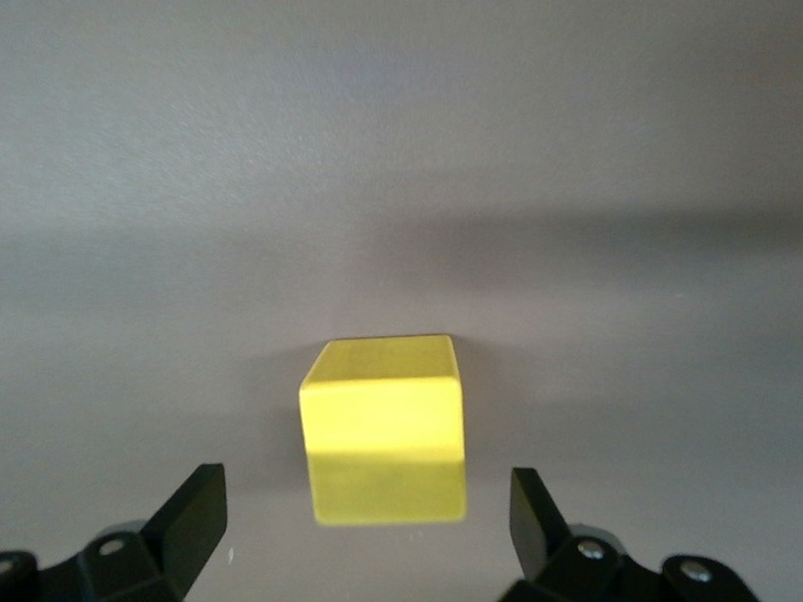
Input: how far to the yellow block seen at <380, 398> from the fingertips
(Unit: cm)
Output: 3.4 centimeters
